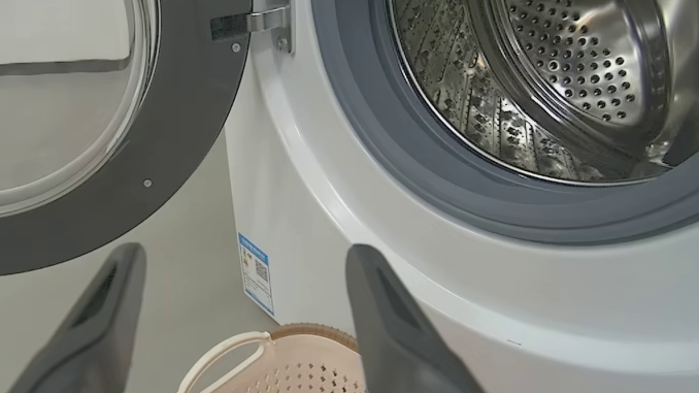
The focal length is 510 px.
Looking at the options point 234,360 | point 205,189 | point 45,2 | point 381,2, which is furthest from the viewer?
point 205,189

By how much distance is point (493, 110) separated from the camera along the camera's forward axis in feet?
1.928

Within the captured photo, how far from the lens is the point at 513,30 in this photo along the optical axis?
1.942 feet

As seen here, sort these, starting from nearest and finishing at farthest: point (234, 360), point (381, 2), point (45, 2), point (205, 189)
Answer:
1. point (45, 2)
2. point (381, 2)
3. point (234, 360)
4. point (205, 189)

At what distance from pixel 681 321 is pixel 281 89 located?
318 mm

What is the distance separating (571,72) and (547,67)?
2.3 cm

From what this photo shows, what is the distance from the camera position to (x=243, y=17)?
0.396m

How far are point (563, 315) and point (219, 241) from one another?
0.541 meters

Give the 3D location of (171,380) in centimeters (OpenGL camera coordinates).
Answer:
(-20.3, -21.4, -56.2)

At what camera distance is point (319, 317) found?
1.763 ft

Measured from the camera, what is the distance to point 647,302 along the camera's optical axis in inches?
12.22

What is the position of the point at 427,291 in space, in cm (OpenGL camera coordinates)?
(5.7, -7.2, -41.3)

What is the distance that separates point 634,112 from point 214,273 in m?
0.535

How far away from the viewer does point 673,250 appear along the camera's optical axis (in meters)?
0.292

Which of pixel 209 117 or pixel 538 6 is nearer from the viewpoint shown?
pixel 209 117

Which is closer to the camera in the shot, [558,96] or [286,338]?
[286,338]

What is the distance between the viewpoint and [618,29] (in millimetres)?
558

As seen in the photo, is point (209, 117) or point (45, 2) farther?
point (209, 117)

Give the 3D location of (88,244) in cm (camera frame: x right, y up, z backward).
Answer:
(-22.8, -4.4, -41.0)

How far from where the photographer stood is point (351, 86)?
39.8cm

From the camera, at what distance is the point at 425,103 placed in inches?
17.77

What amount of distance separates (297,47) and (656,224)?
27.3 cm

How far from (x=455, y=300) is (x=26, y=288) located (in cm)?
59.8
